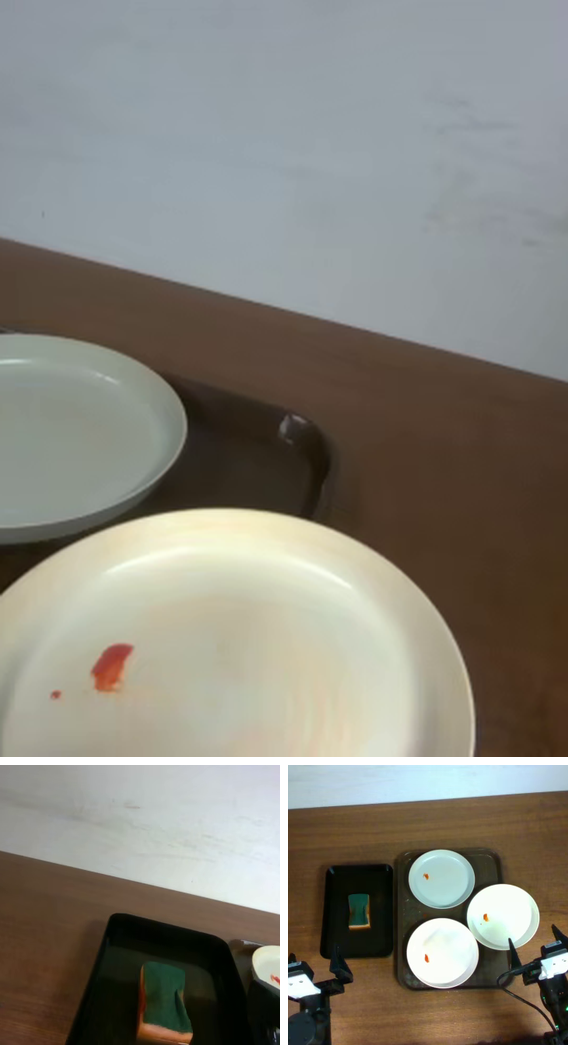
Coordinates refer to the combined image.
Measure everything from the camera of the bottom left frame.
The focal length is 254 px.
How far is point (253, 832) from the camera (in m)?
0.556
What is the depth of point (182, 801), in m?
0.541
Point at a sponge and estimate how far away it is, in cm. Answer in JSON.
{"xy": [165, 1003], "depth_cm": 27.9}
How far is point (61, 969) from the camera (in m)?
0.331
